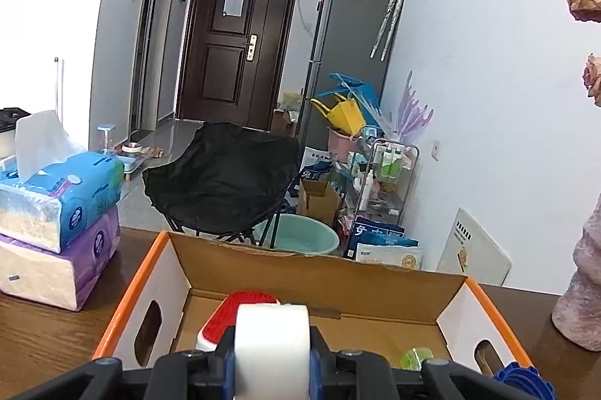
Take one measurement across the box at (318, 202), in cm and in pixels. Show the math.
Physical size ≈ 22.7 cm
Edges: (299, 200), (339, 205)
Size in the image = sqrt((339 - 299)^2 + (205 - 200)^2) = 40 px
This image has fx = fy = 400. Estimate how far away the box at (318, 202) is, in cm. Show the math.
Depth = focal length * physical size / size in the image = 400 * 22.7 / 40 = 227.0 cm
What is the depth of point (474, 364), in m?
0.337
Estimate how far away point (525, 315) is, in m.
0.476
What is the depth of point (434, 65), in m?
1.798
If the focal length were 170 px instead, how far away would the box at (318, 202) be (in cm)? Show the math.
Depth = focal length * physical size / size in the image = 170 * 22.7 / 40 = 96.5 cm
